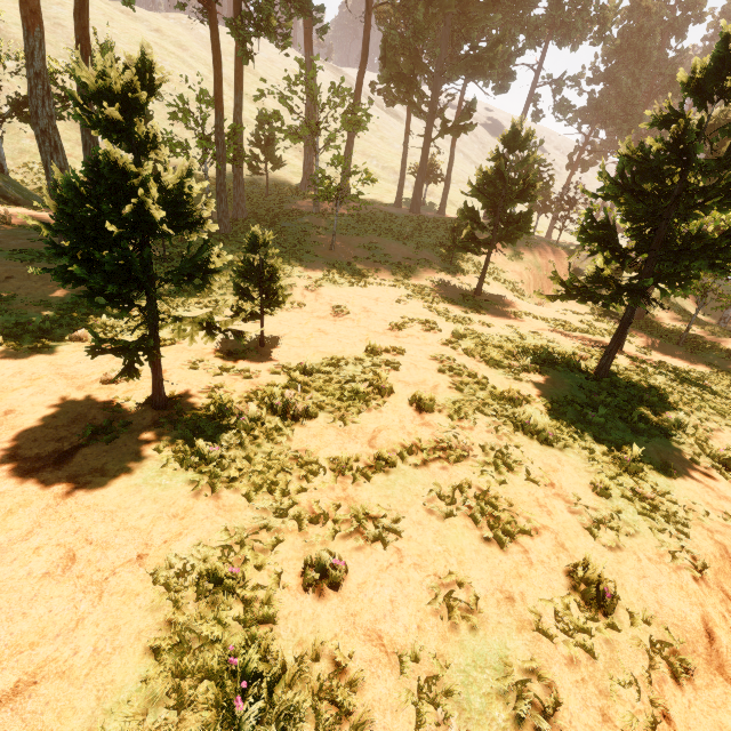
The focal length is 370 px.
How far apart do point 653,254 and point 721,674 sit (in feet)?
31.7

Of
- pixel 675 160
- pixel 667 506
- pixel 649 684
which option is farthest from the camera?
pixel 675 160

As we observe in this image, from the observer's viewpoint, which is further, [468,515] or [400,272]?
[400,272]

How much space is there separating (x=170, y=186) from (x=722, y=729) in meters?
10.4

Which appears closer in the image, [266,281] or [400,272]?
[266,281]

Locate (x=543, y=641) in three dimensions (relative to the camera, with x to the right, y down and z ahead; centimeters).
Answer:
(230, 357, 473)

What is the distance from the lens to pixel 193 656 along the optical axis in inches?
150

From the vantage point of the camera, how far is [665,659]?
4820mm

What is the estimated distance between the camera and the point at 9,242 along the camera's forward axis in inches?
621

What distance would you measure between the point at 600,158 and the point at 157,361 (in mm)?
64759

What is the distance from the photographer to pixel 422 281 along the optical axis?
2223cm

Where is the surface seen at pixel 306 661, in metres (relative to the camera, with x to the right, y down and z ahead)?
(-0.63, 3.16, 3.90)

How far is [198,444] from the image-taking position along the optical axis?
6.51 meters

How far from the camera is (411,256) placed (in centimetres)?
2564

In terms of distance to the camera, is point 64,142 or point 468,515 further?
point 64,142

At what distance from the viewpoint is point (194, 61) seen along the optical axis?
166 feet

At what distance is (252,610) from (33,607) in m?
2.33

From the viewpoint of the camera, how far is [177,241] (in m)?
19.8

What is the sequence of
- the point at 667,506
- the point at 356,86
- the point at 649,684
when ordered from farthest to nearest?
1. the point at 356,86
2. the point at 667,506
3. the point at 649,684

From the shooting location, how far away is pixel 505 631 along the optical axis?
4734 mm

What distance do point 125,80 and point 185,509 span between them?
6322mm

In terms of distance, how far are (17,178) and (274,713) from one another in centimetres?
3684

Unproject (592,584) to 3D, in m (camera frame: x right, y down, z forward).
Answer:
(3.39, 3.27, 5.46)
